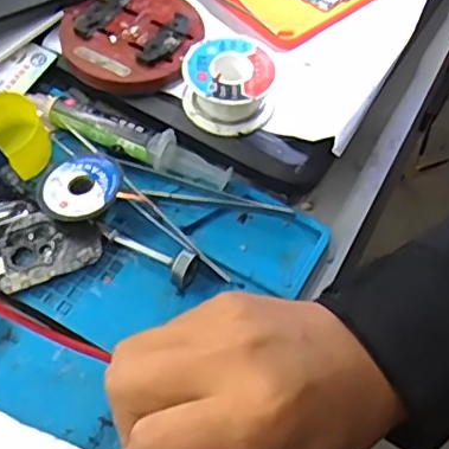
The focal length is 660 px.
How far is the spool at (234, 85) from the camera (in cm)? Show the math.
Edge pixels: (228, 36), (228, 136)
True span ≈ 5.9 cm
Apparent span = 136 - 36 = 100 px
Depth = focal length · true span / apparent span = 660 · 5.9 / 100 = 38.9 cm
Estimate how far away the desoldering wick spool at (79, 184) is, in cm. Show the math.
Edge pixels: (37, 188), (120, 187)
True span ≈ 4.5 cm
Apparent span = √((120 - 37)² + (188 - 187)²) = 83 px
Depth = focal length · true span / apparent span = 660 · 4.5 / 83 = 35.8 cm
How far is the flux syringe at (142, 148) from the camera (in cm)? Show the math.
Edge pixels: (39, 110), (230, 172)
True span ≈ 11.7 cm
Apparent span = √((230 - 39)² + (172 - 110)²) = 201 px
Depth = focal length · true span / apparent span = 660 · 11.7 / 201 = 38.4 cm
